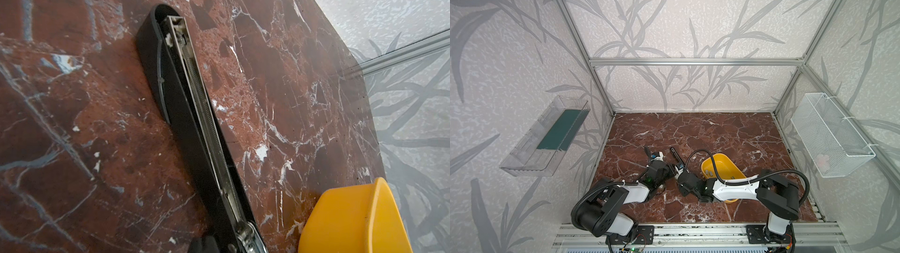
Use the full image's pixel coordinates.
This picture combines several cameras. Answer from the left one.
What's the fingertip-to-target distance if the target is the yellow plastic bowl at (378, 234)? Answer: 30.4cm
